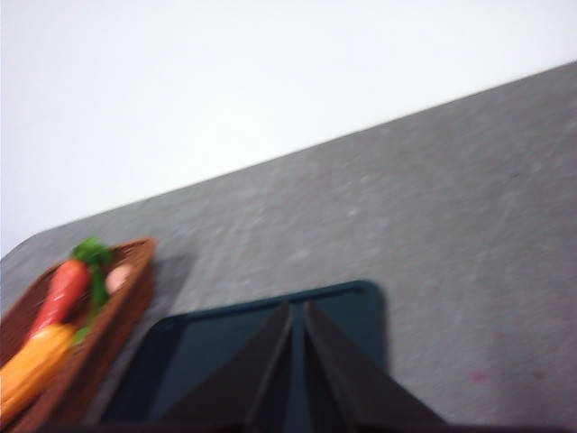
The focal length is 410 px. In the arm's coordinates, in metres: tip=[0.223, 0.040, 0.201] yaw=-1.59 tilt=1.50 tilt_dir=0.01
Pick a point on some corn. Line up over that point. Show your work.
Corn: pixel (32, 365)
Going straight down, the gripper lands: below the picture
Gap right in the picture ~ -0.336 m
Gap up in the picture ~ 0.203 m
Picture right, in the arm's axes = (cos(yaw), sin(yaw)) = (cos(-1.59), sin(-1.59)) = (-0.019, -1.000)
Picture up, in the arm's axes = (-sin(yaw), cos(yaw)) = (1.000, -0.019)
Move = gap right * picture right + gap up * picture up = -0.336 * (-0.019, -1.000) + 0.203 * (1.000, -0.019) = (0.209, 0.332) m
Target = tip + move = (0.223, 0.040) + (0.209, 0.332) = (0.432, 0.372) m
Distance to move = sqrt(0.209**2 + 0.332**2) = 0.392 m
Lined up to begin with (within 0.02 m)? 0.392 >= 0.02, so no
